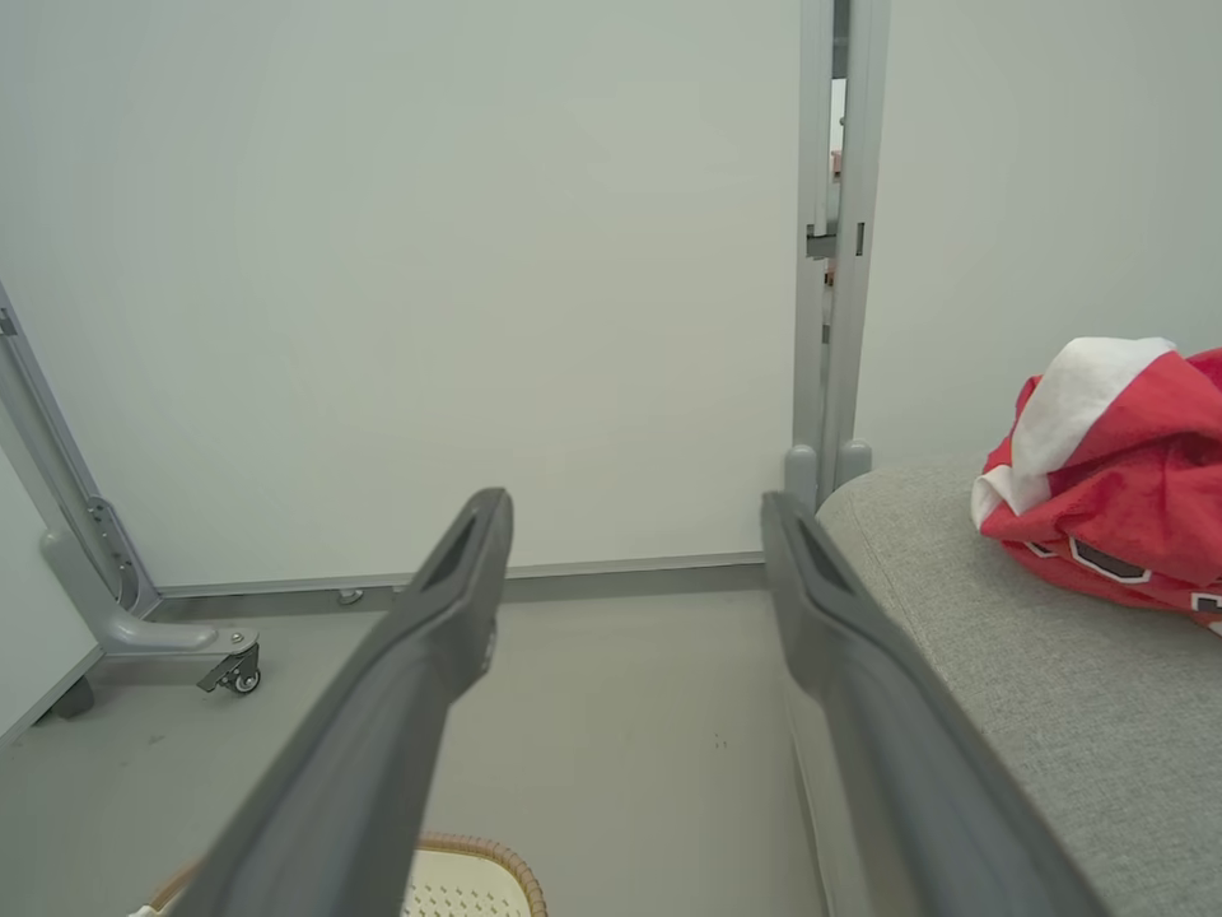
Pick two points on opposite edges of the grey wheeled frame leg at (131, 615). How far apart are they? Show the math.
Real size ≈ 26.4 cm
Endpoints: (57, 576), (258, 683)
Size in pixels = √((258 − 57)² + (683 − 576)²) = 228 px
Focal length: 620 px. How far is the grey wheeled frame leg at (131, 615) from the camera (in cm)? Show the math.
Depth = focal length × real size / size in pixels = 620 × 26.4 / 228 = 71.8 cm
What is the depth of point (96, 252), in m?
0.674
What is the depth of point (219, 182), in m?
0.644
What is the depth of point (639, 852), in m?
0.555
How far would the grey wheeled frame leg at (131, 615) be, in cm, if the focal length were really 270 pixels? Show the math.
Depth = focal length × real size / size in pixels = 270 × 26.4 / 228 = 31.3 cm
